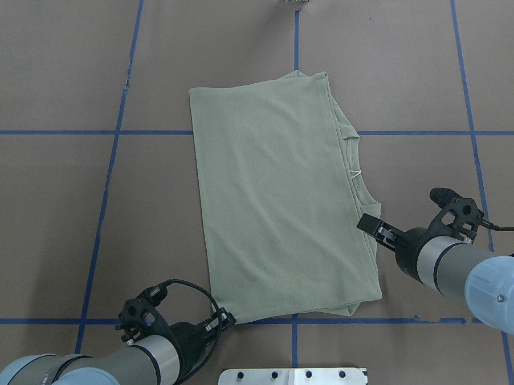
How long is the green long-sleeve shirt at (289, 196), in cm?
52.8
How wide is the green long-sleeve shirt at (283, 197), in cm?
34.1
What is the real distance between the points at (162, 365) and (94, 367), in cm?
8.6
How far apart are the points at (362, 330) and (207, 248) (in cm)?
34.0
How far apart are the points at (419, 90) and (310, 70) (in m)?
0.262
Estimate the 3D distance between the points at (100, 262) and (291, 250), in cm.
38.0
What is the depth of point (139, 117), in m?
0.906
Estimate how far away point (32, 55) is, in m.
0.969
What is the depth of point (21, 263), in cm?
79.0
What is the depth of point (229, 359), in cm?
73.3
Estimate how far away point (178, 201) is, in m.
0.841
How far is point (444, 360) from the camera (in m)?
0.736
